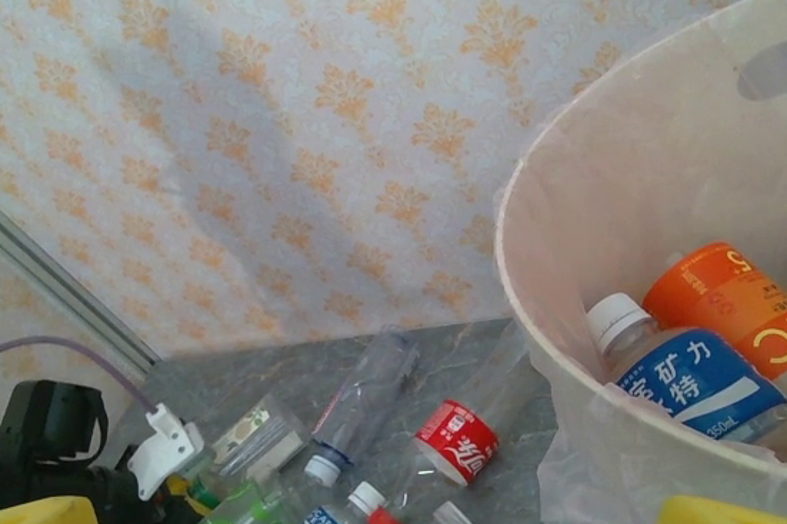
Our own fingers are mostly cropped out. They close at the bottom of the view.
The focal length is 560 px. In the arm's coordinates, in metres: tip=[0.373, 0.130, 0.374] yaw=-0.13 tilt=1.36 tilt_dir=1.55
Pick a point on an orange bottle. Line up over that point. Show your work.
Orange bottle: at (727, 291)
Spot straight below the gripper: below the image
Offset right in the image: about 0.123 m
Offset up in the image: about 0.173 m
Image right, in the arm's axes = (cos(yaw), sin(yaw)) = (cos(-0.13), sin(-0.13)) = (0.992, -0.130)
Image up, in the arm's axes = (-sin(yaw), cos(yaw)) = (0.130, 0.992)
Move = offset right * image right + offset up * image up = 0.123 * (0.992, -0.130) + 0.173 * (0.130, 0.992) = (0.145, 0.156) m
Goal = tip + move = (0.373, 0.130) + (0.145, 0.156) = (0.518, 0.286) m
Distance to move = sqrt(0.145^2 + 0.156^2) = 0.213 m
Lined up already (within 0.02 m)? 0.213 >= 0.02, so no
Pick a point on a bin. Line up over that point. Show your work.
Bin: at (624, 174)
Spot straight below the gripper: below the image
Offset right in the image: about 0.100 m
Offset up in the image: about 0.224 m
Image right, in the arm's axes = (cos(yaw), sin(yaw)) = (cos(-0.13), sin(-0.13)) = (0.992, -0.130)
Image up, in the arm's axes = (-sin(yaw), cos(yaw)) = (0.130, 0.992)
Move = offset right * image right + offset up * image up = 0.100 * (0.992, -0.130) + 0.224 * (0.130, 0.992) = (0.128, 0.209) m
Goal = tip + move = (0.373, 0.130) + (0.128, 0.209) = (0.501, 0.339) m
Distance to move = sqrt(0.128^2 + 0.209^2) = 0.245 m
Lined up already (within 0.02 m)? 0.245 >= 0.02, so no
